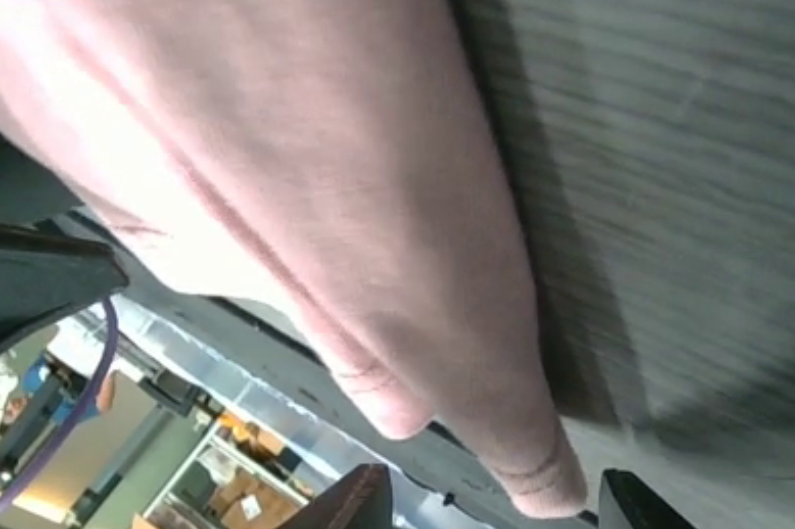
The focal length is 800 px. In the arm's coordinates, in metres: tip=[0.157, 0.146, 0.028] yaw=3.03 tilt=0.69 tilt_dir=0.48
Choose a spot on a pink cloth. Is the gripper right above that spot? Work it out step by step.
Pink cloth: pixel (231, 66)
Spot straight below the gripper: (553, 389)
Error right in the image ~ -0.026 m
Error up in the image ~ 0.091 m
Image right, in the arm's axes = (cos(yaw), sin(yaw)) = (cos(3.03), sin(3.03)) = (-0.994, 0.111)
Image up, in the arm's axes = (-sin(yaw), cos(yaw)) = (-0.111, -0.994)
Move = error right * image right + error up * image up = -0.026 * (-0.994, 0.111) + 0.091 * (-0.111, -0.994) = (0.016, -0.093) m
Target = tip + move = (0.157, 0.146) + (0.016, -0.093) = (0.173, 0.053) m
Length of the move = sqrt(0.016**2 + (-0.093)**2) = 0.094 m
Lined up (within 0.02 m)? 0.094 >= 0.02, so no
